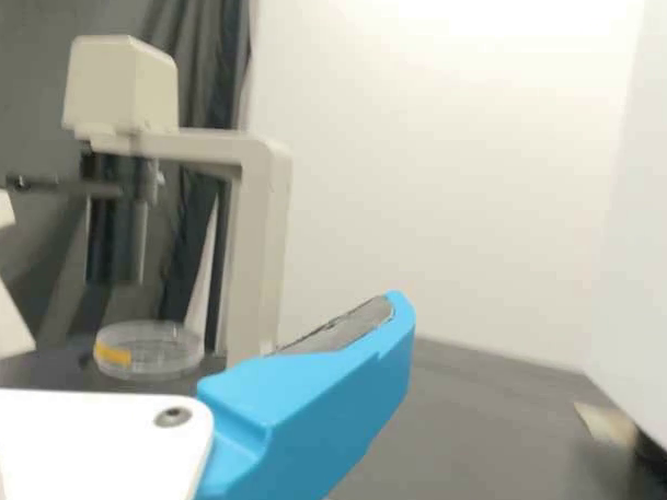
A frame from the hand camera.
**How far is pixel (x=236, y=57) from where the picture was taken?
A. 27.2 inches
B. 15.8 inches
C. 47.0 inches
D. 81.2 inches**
C

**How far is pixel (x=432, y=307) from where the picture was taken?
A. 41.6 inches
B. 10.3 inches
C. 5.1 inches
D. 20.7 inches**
A

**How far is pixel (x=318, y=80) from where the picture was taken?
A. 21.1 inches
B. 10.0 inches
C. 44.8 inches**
C

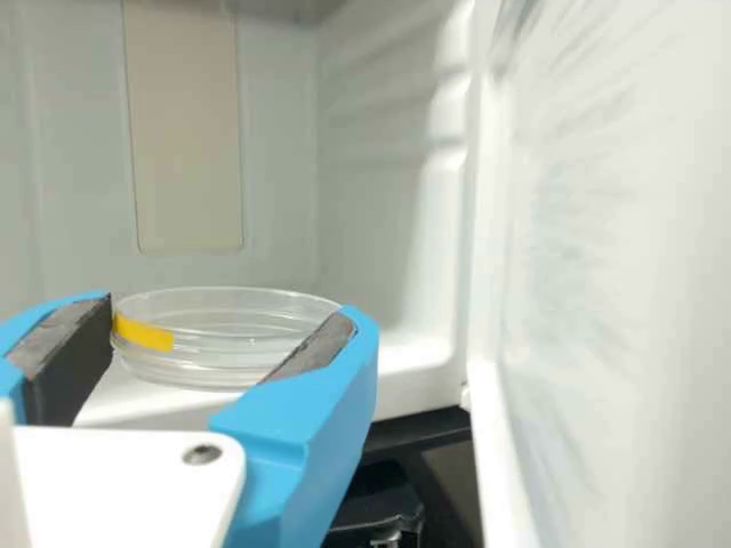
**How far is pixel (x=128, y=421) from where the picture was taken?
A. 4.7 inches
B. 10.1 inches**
B

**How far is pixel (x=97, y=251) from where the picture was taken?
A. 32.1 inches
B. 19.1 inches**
B

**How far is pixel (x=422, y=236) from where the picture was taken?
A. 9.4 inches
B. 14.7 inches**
B

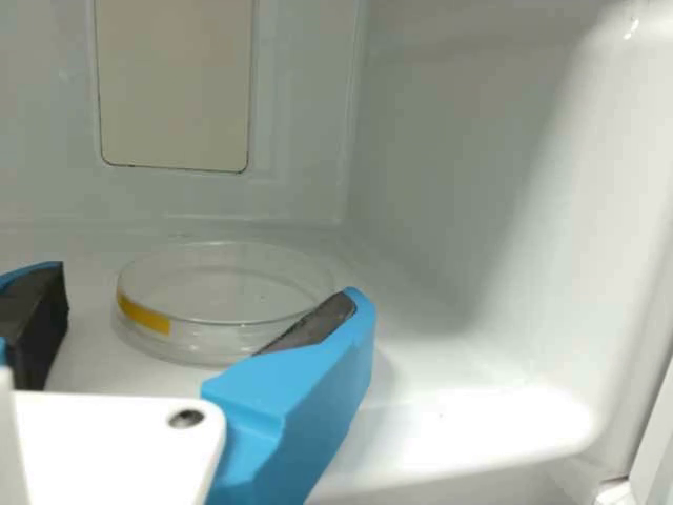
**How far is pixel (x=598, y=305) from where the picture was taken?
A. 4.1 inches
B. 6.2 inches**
B

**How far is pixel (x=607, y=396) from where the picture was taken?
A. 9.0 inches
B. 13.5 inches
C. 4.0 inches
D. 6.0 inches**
D

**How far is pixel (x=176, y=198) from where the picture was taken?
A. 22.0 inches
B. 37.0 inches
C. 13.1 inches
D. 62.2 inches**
C

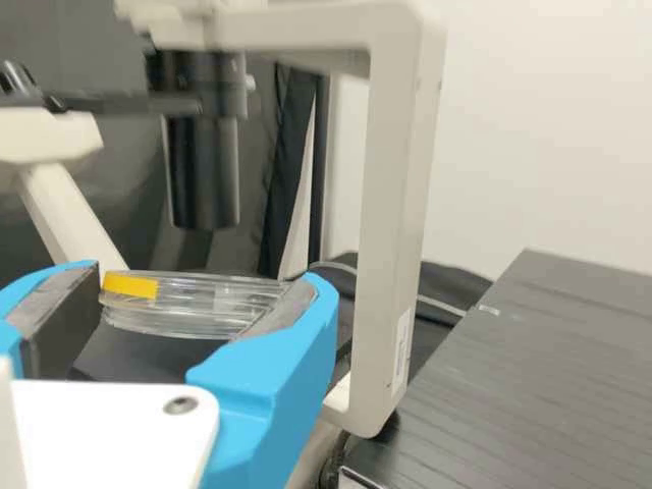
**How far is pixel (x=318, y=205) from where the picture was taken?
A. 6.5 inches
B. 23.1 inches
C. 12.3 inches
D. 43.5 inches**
D

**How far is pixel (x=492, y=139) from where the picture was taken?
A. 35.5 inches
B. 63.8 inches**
A

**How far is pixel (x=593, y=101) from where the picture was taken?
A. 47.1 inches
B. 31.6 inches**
B

